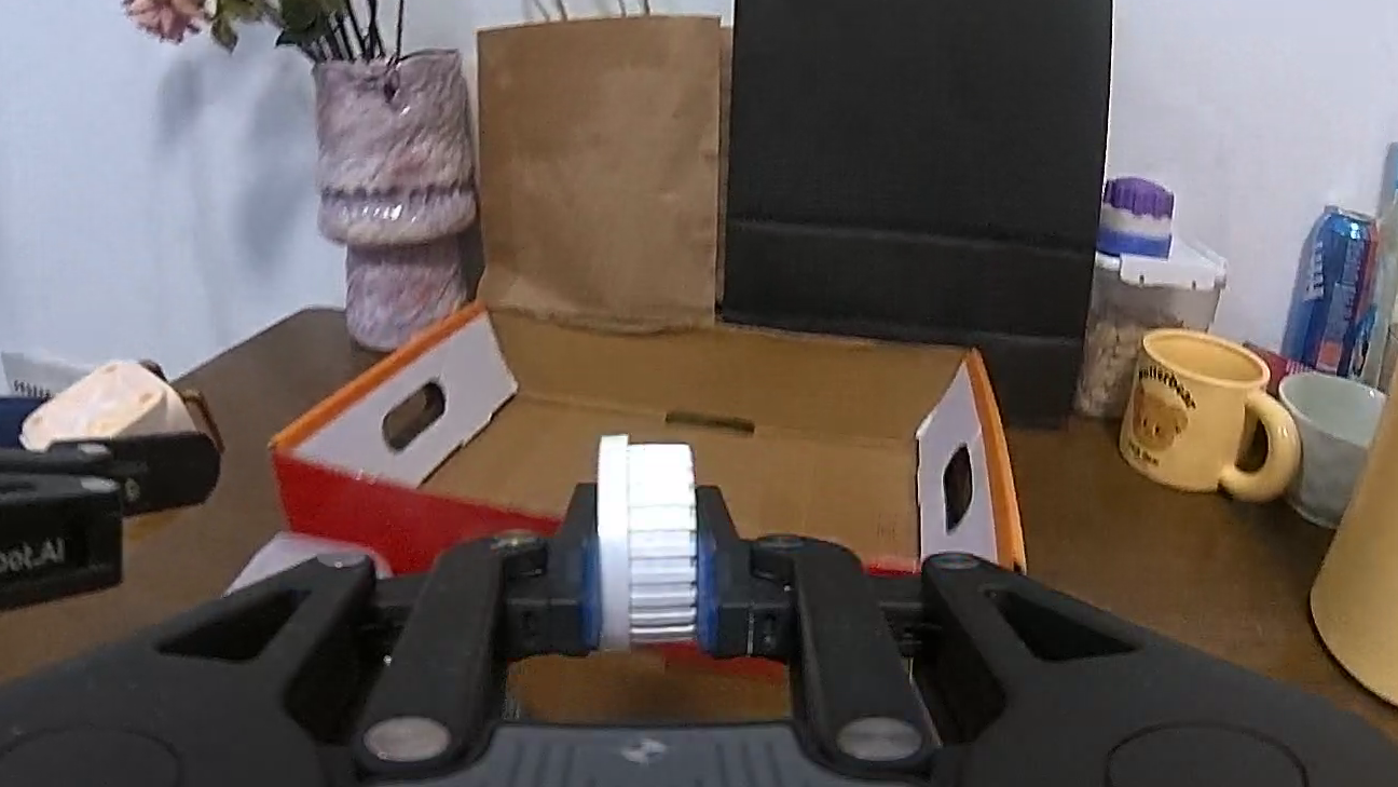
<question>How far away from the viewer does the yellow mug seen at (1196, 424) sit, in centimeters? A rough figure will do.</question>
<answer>41 cm</answer>
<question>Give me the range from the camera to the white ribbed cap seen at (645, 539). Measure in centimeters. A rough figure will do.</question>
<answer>11 cm</answer>
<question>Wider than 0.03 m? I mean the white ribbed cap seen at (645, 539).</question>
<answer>nope</answer>
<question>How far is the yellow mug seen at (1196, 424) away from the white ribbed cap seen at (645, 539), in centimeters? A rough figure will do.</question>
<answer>46 cm</answer>
